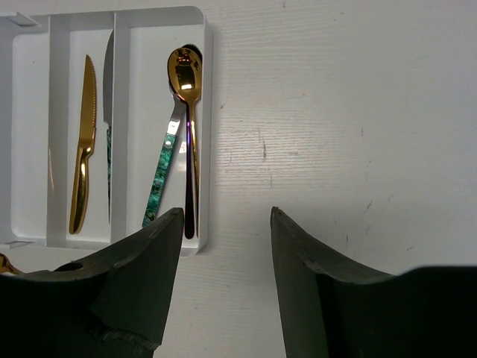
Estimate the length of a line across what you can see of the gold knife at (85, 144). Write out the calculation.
Actual size: about 20.6 cm
Edges: (77, 233), (93, 65)
Size in pixels = sqrt((93 - 77)^2 + (233 - 65)^2) = 169 px
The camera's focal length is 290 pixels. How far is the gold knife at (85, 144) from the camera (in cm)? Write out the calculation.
Depth = focal length * actual size / size in pixels = 290 * 20.6 / 169 = 35.3 cm
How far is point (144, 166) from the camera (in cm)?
34.4
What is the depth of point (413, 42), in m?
0.301
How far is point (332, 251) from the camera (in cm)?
9.2
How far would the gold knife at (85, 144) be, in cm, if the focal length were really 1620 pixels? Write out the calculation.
Depth = focal length * actual size / size in pixels = 1620 * 20.6 / 169 = 197.5 cm
